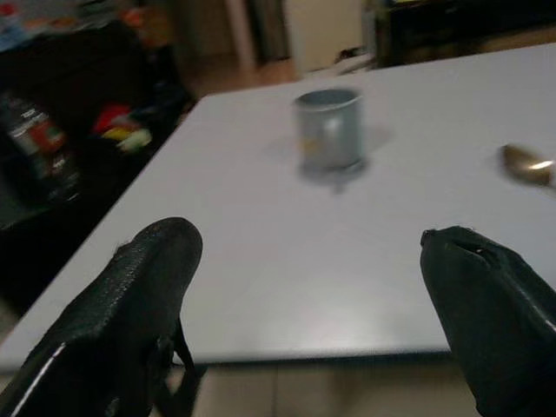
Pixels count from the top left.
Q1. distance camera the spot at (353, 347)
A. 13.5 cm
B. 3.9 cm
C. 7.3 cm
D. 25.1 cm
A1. D

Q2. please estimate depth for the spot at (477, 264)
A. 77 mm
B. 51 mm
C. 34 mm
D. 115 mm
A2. A

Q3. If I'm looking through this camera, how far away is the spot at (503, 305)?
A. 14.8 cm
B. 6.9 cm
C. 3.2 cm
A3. B

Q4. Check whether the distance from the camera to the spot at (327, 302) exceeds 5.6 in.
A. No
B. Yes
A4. B

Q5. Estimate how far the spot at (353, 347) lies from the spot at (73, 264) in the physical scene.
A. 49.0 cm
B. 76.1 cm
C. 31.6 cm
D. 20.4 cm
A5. C

